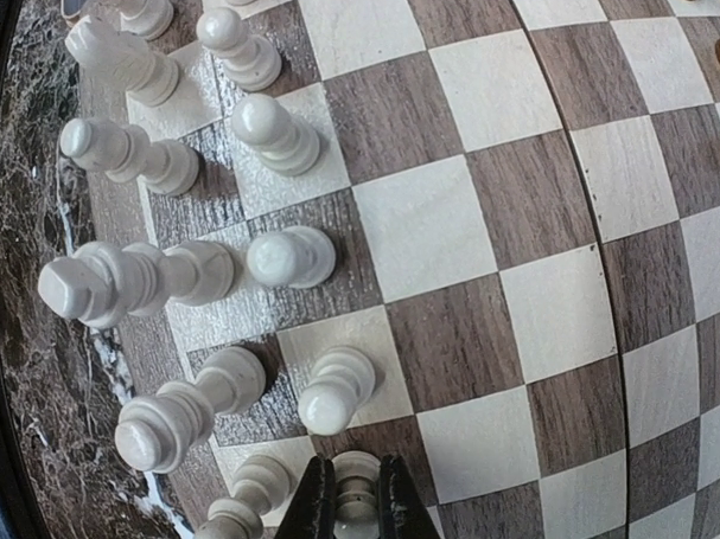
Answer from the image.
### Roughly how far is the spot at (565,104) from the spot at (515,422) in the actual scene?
about 8.5cm

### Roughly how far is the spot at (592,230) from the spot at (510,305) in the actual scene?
about 3.0cm

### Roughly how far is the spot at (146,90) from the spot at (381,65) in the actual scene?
about 6.8cm

